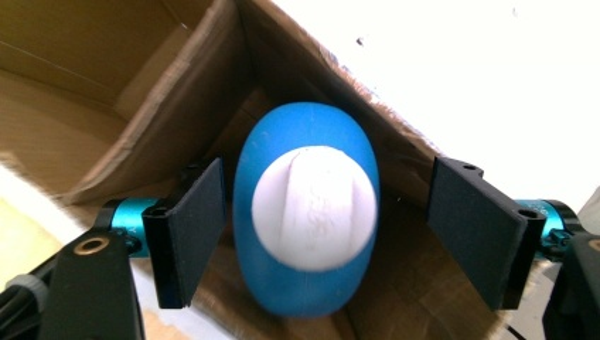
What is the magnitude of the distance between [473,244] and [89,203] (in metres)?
0.12

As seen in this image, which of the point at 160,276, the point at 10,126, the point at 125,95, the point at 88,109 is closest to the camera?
the point at 160,276

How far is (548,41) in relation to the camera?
10.97 inches

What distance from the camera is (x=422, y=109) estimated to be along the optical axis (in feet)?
0.91

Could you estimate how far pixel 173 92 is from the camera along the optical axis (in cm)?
11.2

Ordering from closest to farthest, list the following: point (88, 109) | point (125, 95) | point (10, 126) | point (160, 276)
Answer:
point (160, 276)
point (10, 126)
point (88, 109)
point (125, 95)

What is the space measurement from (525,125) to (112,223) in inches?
13.03

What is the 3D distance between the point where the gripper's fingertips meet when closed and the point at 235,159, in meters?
0.17

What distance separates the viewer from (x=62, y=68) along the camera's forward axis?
196mm

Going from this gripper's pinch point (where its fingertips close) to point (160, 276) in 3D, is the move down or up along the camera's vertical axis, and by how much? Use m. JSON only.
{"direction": "down", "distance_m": 0.018}

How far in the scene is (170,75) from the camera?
0.11 meters

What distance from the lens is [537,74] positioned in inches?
11.00

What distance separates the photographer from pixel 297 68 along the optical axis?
5.44 inches

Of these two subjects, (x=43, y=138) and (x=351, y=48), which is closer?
(x=43, y=138)

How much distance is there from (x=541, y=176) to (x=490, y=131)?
0.213ft

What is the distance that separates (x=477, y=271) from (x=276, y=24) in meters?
0.10

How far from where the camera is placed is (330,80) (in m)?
0.12

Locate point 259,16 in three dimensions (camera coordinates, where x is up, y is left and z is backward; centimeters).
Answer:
(5.7, 1.5, -11.4)

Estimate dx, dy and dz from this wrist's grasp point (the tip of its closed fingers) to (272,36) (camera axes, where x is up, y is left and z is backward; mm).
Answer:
(62, 21, -11)

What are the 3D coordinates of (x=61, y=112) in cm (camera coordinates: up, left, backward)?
(3.3, 13.7, -17.5)

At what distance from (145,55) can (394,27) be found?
21.6 cm

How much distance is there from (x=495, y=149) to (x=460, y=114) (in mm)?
47

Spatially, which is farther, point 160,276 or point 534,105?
point 534,105

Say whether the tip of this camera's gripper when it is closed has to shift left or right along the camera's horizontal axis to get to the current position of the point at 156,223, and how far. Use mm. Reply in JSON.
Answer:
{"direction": "left", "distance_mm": 42}

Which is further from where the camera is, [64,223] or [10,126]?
[64,223]

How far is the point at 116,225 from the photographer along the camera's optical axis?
76 mm

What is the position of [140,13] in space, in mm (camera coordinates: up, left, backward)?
(112, 114, -217)
